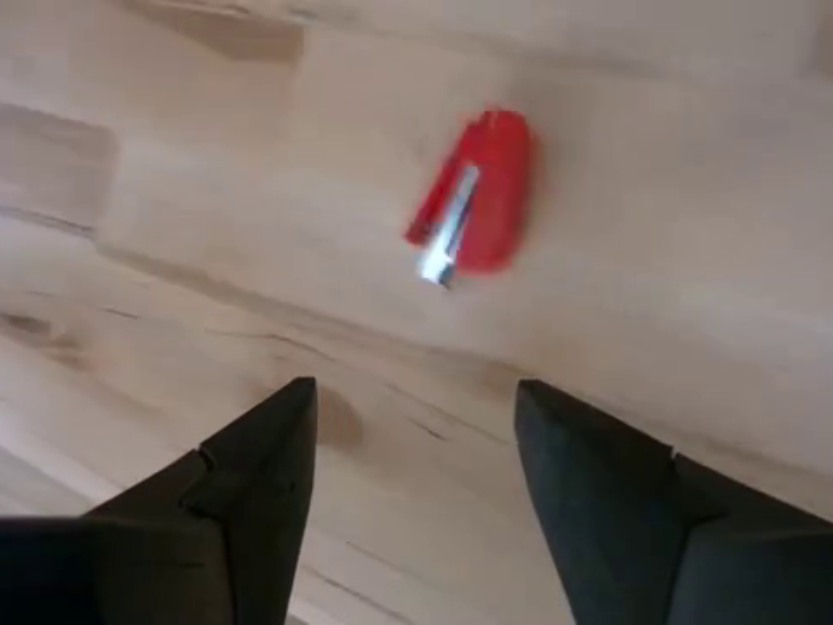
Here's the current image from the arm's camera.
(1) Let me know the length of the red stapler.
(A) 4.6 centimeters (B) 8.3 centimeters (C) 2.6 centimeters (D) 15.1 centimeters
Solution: (A)
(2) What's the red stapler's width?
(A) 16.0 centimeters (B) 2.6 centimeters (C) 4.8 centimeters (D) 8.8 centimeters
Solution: (B)
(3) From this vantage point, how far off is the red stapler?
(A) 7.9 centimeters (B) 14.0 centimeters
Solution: (B)
